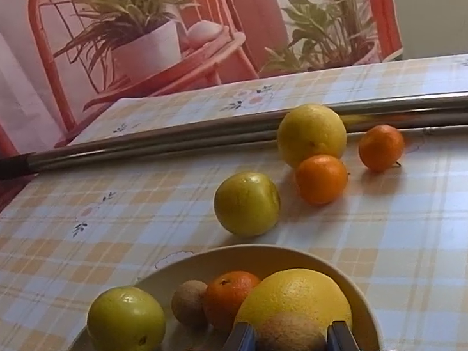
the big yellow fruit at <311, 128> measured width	2.1 inches
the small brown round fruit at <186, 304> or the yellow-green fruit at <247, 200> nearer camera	the small brown round fruit
